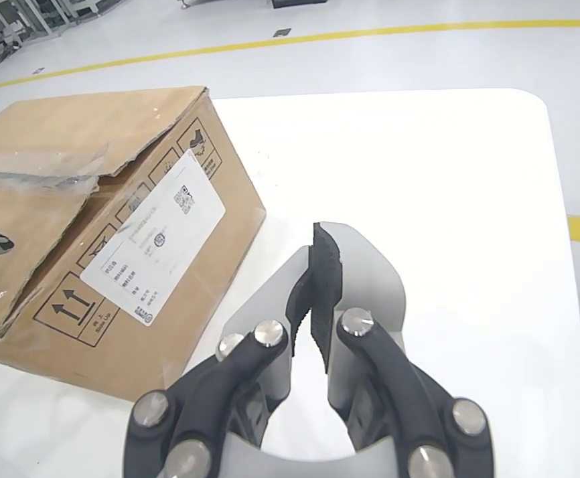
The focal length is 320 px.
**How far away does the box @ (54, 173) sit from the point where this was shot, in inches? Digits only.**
9.9

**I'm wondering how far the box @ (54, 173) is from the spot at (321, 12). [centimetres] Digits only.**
259.2

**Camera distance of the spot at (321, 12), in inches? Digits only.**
89.9

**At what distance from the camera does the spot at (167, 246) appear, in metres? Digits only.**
0.266

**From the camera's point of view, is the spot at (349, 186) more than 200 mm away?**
Yes.

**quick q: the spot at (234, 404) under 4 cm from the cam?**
No.

